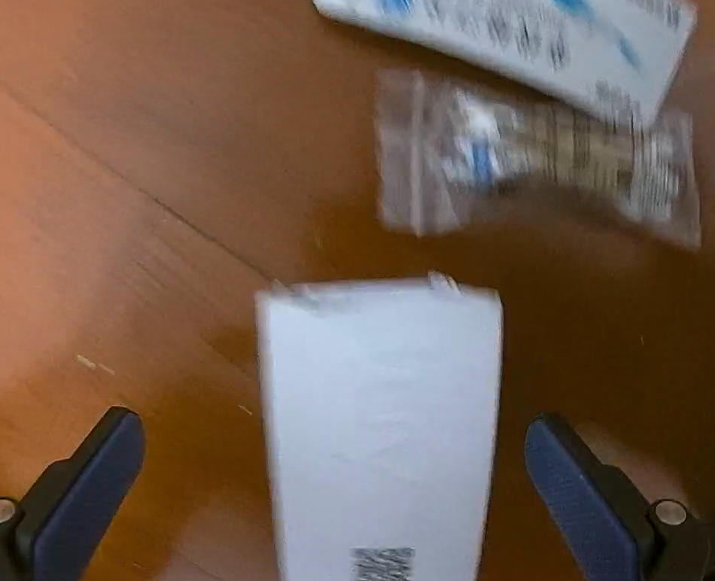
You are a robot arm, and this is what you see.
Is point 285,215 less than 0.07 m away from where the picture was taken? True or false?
False.
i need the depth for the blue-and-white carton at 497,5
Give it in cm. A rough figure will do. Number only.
11
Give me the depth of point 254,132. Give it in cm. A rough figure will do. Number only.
12
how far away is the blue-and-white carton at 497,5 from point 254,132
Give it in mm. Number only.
82
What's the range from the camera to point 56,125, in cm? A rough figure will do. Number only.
12
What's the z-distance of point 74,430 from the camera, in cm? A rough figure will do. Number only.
13
